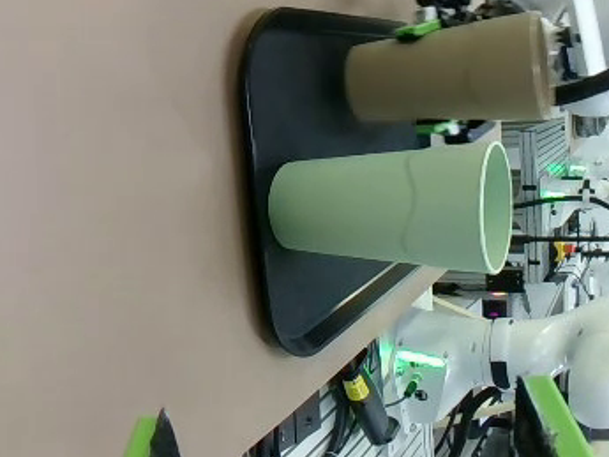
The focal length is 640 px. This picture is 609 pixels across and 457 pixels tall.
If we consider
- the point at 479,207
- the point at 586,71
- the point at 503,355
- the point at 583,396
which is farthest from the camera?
the point at 503,355

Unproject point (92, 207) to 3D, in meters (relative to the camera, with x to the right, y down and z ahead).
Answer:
(-0.109, -0.009, 0.319)

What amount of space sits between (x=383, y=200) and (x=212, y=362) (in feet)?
0.505

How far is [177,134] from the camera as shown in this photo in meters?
0.375

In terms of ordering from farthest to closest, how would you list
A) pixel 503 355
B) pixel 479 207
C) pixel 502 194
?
pixel 503 355 > pixel 502 194 > pixel 479 207

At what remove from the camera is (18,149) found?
27.5 cm

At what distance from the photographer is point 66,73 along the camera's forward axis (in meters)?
0.296

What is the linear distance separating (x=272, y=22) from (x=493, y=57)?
0.162m

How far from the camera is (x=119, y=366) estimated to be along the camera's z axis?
1.114 feet

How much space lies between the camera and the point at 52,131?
292 millimetres

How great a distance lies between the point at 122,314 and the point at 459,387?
28.25 inches

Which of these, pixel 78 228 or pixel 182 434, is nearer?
pixel 78 228

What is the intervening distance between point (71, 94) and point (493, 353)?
77.5cm

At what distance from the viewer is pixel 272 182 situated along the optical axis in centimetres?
45.8

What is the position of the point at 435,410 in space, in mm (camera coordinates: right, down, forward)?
(202, 291, 975)

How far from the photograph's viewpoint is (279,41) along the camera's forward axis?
0.459 meters

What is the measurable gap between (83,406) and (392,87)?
33.1 centimetres

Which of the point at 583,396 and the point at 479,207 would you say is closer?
the point at 479,207

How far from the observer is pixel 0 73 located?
0.860ft

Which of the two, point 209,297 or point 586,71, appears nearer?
point 209,297

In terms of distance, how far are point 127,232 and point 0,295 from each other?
8.8 centimetres

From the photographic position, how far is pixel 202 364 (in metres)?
0.402

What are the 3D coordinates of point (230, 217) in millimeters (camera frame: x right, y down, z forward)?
(-49, -7, 424)
